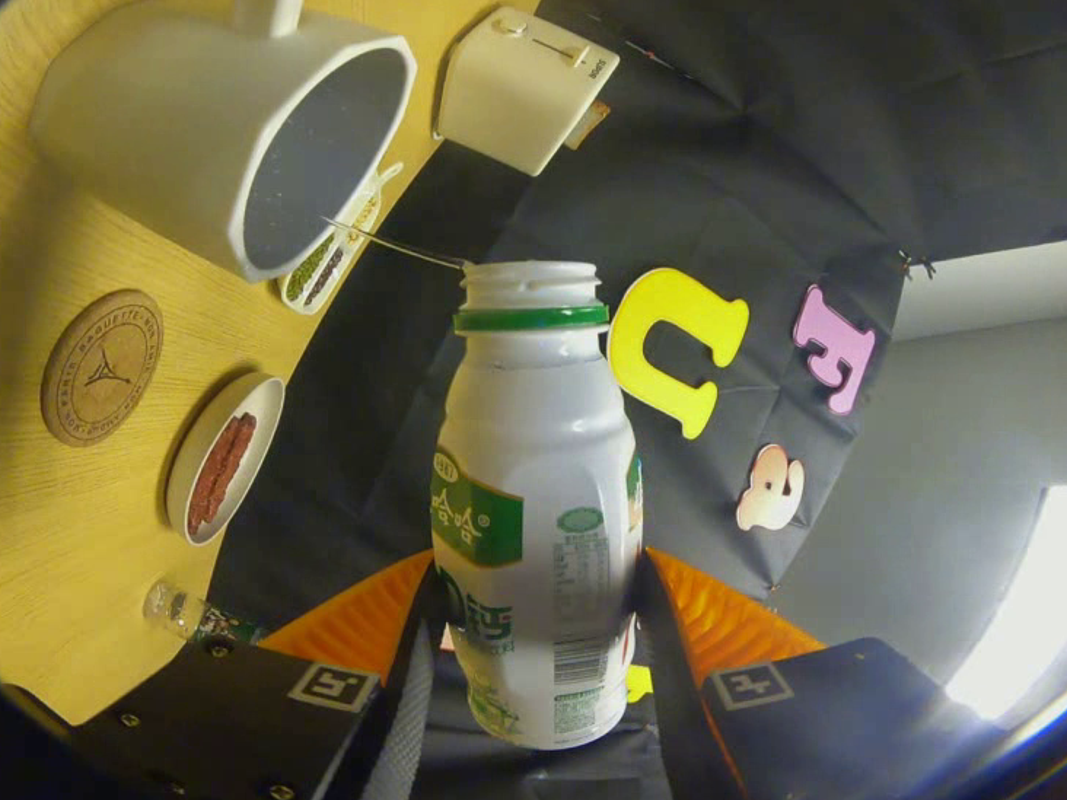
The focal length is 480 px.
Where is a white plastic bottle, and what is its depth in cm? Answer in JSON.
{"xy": [535, 481], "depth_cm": 10.0}
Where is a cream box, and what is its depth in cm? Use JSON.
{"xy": [521, 88], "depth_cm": 43.5}
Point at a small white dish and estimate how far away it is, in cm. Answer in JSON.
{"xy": [225, 455], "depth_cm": 36.5}
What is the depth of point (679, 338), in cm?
101.4
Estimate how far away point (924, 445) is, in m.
1.746
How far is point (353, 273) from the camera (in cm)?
77.2
